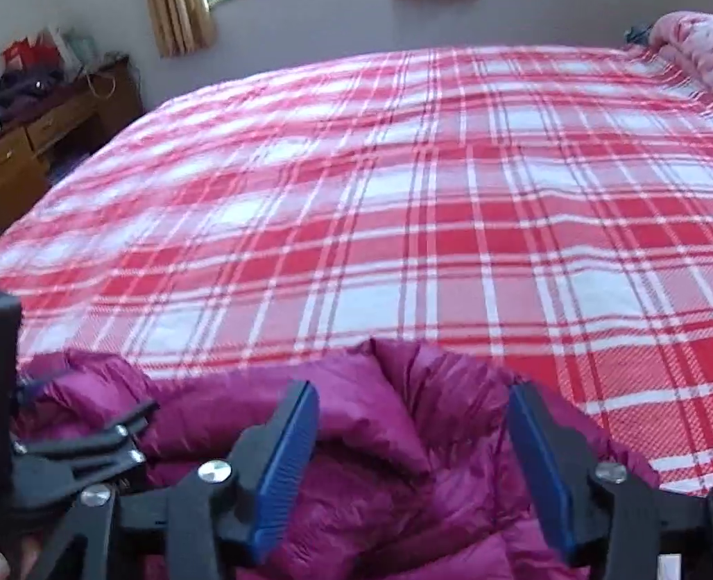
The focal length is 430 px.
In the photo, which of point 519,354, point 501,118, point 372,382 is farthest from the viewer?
point 501,118

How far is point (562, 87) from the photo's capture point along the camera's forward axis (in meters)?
0.584

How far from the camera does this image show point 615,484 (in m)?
0.064

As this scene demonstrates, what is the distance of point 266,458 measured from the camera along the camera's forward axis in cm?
8.5

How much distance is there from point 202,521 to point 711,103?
0.791m

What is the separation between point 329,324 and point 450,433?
130 millimetres

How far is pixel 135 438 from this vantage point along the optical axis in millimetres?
206

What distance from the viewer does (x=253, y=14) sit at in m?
1.679

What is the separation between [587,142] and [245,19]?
1.893m

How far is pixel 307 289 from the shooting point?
32.0cm

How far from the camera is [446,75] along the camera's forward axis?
723 mm

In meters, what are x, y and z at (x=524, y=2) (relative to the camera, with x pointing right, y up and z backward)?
(0.664, 1.204, -1.368)

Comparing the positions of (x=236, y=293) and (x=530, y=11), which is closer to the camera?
(x=236, y=293)

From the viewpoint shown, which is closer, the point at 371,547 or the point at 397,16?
the point at 371,547

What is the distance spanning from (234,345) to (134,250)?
0.774 ft

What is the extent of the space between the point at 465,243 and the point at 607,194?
0.155 meters

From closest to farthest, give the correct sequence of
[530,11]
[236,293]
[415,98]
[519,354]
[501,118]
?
[519,354] → [236,293] → [501,118] → [415,98] → [530,11]

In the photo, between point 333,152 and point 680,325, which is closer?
point 680,325

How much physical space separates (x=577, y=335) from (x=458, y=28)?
1760mm

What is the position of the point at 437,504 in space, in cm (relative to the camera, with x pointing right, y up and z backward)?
(3.0, -8.6, -15.3)

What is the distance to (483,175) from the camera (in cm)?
39.6

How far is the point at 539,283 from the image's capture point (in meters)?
0.273

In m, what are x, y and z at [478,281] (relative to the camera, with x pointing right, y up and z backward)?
(0.084, 0.006, -0.287)
